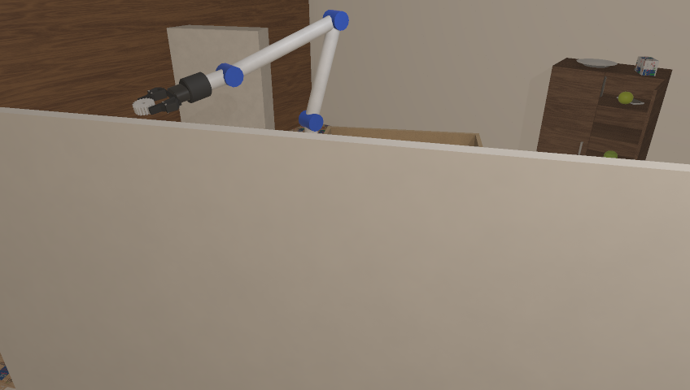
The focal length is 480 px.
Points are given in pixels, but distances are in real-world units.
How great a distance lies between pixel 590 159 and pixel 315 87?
103.7 cm

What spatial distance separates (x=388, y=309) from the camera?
0.619 m

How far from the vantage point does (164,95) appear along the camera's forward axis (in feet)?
3.922

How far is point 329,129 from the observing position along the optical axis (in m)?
1.287

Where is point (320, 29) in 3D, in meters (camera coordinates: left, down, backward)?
(0.067, -0.464, -1.355)

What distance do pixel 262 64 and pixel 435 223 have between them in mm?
895

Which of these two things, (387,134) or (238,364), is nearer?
(238,364)

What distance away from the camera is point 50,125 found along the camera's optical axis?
62.0 cm

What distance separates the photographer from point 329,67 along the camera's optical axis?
1.419 metres

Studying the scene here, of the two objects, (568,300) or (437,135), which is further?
(437,135)

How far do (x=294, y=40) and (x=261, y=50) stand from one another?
99mm

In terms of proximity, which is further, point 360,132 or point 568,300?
point 360,132

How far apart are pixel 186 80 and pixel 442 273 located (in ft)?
2.865

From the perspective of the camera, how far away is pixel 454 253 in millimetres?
560

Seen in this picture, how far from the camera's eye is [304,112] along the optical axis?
57.61 inches

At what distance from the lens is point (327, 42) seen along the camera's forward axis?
1.393m

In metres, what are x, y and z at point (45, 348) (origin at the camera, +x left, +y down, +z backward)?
(0.519, 0.267, -0.838)

